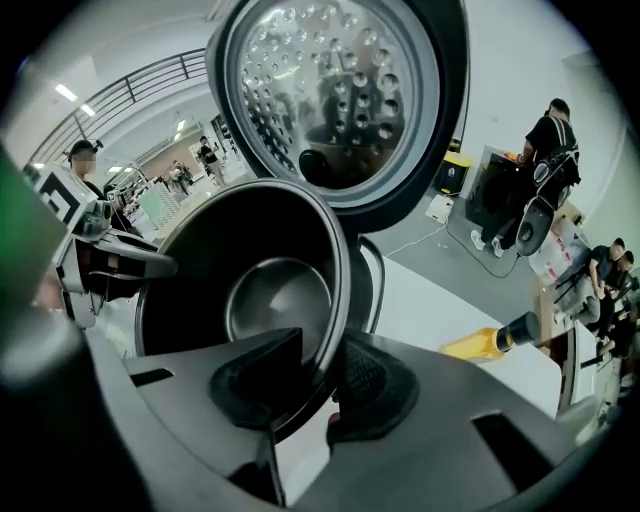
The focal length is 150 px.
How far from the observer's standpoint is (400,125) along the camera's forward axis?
3.01 inches

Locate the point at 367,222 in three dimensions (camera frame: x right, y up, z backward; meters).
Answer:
(0.053, 0.032, -0.153)

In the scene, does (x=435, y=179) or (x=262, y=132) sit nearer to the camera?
(x=262, y=132)

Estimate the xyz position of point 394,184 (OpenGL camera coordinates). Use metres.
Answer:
(0.062, 0.055, -0.108)

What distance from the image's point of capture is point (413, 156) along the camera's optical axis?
84mm

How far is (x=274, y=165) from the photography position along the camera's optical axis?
7.75 inches

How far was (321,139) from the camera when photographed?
128 mm

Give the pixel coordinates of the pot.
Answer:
(259, 290)

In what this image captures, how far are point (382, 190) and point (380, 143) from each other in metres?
0.04

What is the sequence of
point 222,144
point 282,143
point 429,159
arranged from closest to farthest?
point 429,159
point 282,143
point 222,144

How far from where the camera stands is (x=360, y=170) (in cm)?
12.9

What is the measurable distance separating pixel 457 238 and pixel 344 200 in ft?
5.81

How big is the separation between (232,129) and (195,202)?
127.1cm

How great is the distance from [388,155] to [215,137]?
8.23 m

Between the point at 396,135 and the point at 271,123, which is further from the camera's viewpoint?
the point at 271,123

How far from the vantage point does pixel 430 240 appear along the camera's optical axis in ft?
4.19

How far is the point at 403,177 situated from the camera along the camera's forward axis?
9.9 cm

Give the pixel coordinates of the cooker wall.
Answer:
[357,284]

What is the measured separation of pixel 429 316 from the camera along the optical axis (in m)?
0.27
